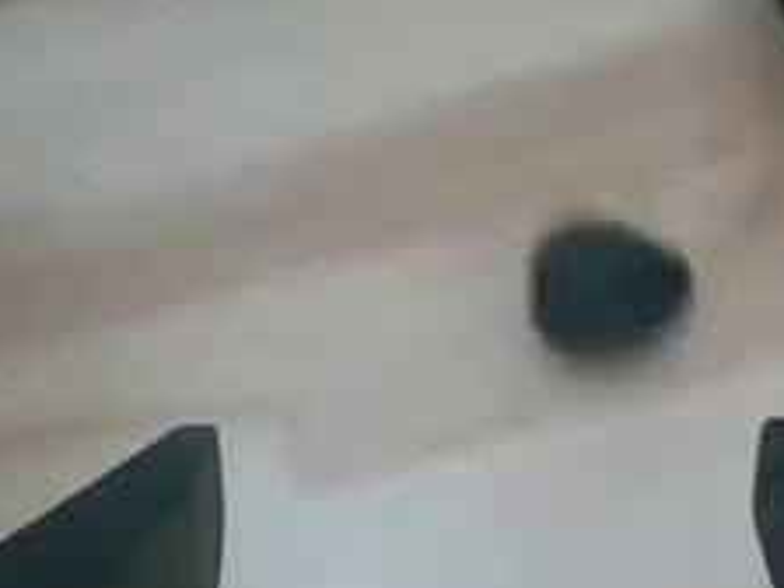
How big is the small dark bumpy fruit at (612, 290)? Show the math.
Real span ≈ 2.6 cm
Opposite edges: (533, 290), (691, 290)
Span in the image = 691 − 533 = 158 px
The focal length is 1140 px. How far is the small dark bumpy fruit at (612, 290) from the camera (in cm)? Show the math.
Depth = focal length × real span ÷ span in the image = 1140 × 2.6 ÷ 158 = 18.8 cm
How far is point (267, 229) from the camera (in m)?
0.217
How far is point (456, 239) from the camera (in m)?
0.210
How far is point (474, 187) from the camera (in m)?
0.214
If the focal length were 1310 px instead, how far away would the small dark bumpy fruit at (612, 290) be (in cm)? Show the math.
Depth = focal length × real span ÷ span in the image = 1310 × 2.6 ÷ 158 = 21.6 cm
